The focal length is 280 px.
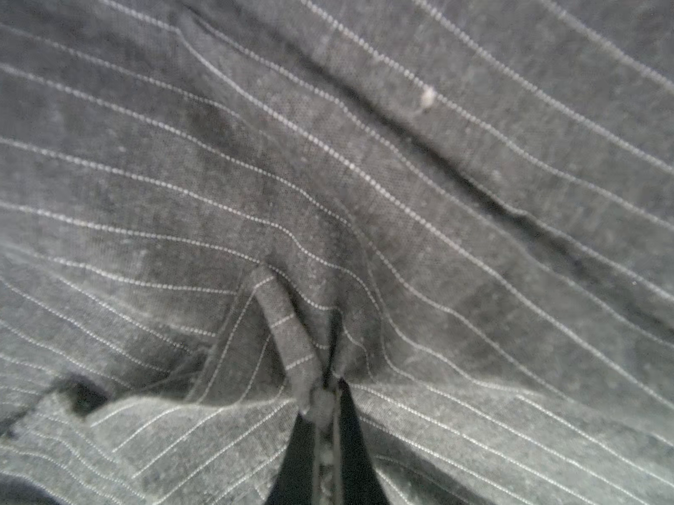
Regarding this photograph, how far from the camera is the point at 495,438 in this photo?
10.1 cm

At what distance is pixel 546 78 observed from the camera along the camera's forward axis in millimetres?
63

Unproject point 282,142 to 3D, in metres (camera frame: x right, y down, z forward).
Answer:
(-0.015, -0.027, 0.073)

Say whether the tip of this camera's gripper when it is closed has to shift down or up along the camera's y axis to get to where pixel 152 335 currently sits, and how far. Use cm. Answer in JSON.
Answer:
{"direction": "up", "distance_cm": 2.4}

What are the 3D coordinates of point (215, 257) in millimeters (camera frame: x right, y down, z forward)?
(-37, 1, 84)

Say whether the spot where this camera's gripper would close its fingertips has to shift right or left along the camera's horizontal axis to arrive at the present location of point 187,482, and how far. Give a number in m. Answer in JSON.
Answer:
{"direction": "left", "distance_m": 0.048}

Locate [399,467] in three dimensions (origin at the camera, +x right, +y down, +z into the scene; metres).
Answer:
(0.022, 0.073, 0.106)

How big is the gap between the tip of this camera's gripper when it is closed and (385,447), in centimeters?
3.0

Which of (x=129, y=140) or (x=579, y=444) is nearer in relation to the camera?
(x=129, y=140)

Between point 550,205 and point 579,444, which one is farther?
point 579,444

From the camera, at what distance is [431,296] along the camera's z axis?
0.09 metres

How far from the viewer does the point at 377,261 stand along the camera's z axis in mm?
86

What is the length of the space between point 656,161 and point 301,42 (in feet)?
0.28

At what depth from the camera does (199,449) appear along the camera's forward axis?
0.320 feet

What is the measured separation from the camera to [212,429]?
95 mm

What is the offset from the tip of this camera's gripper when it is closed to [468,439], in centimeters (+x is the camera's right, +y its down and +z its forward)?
(5.1, 1.2, 0.7)

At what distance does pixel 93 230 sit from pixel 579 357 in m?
0.14

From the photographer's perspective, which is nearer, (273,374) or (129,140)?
(129,140)

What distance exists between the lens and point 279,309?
8.7cm

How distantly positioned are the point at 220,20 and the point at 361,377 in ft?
0.34

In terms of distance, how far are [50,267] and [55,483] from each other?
9.4 cm

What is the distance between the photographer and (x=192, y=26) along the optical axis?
0.06 metres

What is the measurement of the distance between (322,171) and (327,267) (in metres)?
0.03

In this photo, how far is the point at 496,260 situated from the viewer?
8.1 centimetres
